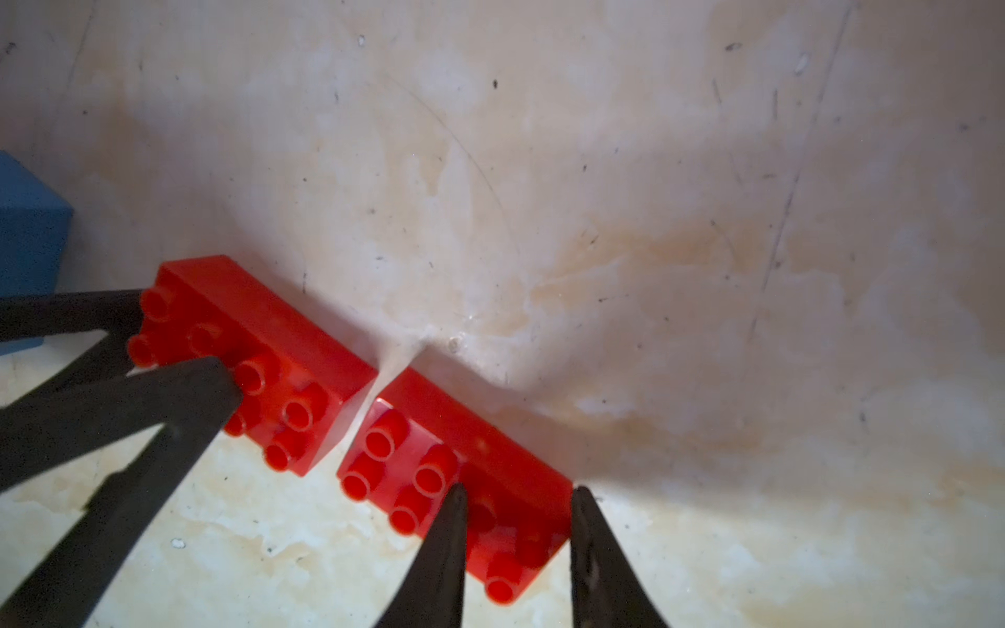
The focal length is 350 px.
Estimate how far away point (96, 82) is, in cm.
11.5
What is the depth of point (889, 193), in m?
0.084
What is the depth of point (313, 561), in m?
0.145
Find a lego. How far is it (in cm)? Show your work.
Position in the image: (424, 443)
Opposite edges: (364, 420), (552, 555)
Span in the image = sqrt((552 - 364)^2 + (555 - 420)^2) = 231 px
Real span ≈ 6.4 cm
Distance = focal length * real span / span in the image = 350 * 6.4 / 231 = 9.7 cm
